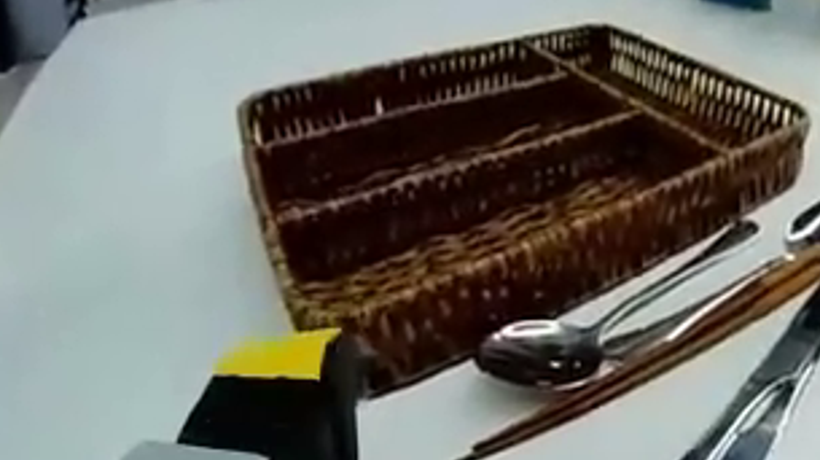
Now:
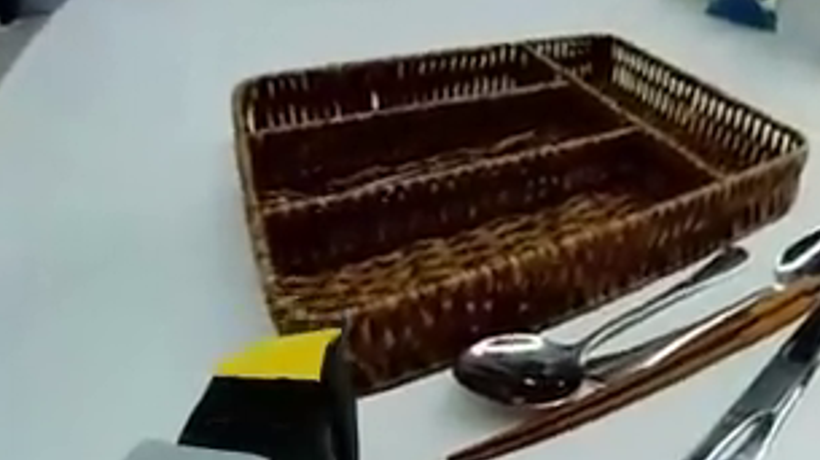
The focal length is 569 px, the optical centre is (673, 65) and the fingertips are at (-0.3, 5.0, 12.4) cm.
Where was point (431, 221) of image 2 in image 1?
[442, 218]
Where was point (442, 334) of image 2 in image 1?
[460, 324]
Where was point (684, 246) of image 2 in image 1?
[693, 222]
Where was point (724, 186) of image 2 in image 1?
[728, 160]
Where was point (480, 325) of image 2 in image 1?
[498, 313]
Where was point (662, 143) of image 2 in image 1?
[665, 125]
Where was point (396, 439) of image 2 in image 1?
[423, 431]
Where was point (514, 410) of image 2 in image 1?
[538, 393]
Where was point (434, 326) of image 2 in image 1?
[452, 316]
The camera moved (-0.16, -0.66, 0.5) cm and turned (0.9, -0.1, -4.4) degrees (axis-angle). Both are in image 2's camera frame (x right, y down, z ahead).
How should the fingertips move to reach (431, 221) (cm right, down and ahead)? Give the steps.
In image 1: (442, 218)
Lens distortion: too large to triangulate
Depth: about 27.7 cm
Right of the camera: about -12.9 cm
Down from the camera: about 8.4 cm
From the fingertips = (right, down, depth) - fingertips = (-12.9, 8.4, 27.7) - (-0.3, 5.0, 12.4) = (-12.6, 3.4, 15.3) cm
Between the fingers? no
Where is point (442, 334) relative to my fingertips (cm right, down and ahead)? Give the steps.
In image 1: (460, 324)
Lens distortion: too large to triangulate
Depth: about 20.3 cm
Right of the camera: about -9.6 cm
Down from the camera: about 11.2 cm
From the fingertips = (right, down, depth) - fingertips = (-9.6, 11.2, 20.3) - (-0.3, 5.0, 12.4) = (-9.3, 6.2, 7.9) cm
Between the fingers? no
